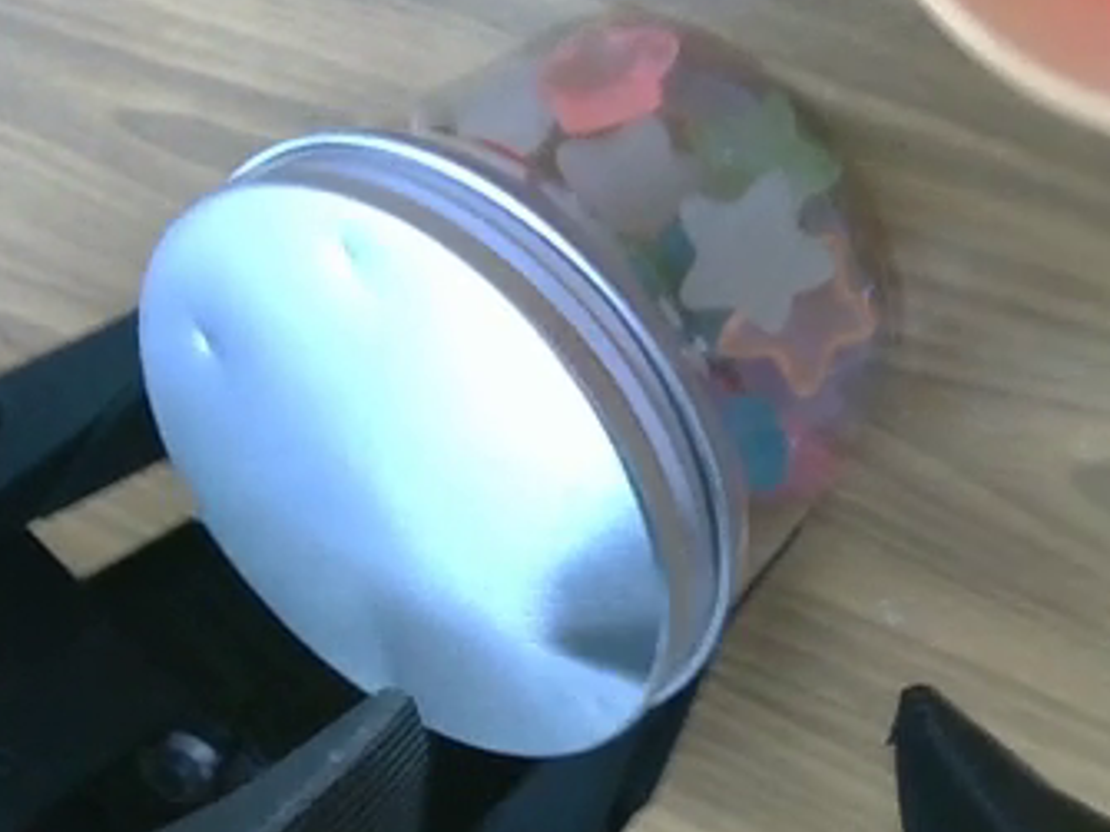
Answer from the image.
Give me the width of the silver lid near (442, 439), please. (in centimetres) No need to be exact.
8 centimetres.
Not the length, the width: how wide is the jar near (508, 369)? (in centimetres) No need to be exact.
7 centimetres.
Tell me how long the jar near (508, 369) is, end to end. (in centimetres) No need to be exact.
10 centimetres.
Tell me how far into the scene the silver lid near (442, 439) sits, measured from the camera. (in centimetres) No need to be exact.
15 centimetres.
